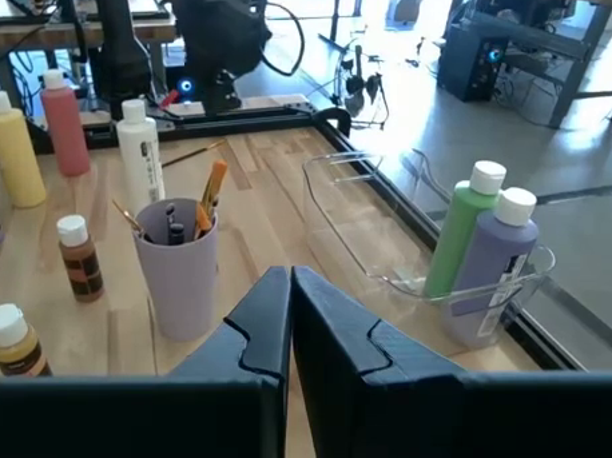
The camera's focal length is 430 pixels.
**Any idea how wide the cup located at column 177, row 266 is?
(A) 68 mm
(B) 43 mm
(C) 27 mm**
A

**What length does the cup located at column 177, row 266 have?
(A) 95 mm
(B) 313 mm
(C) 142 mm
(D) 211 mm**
C

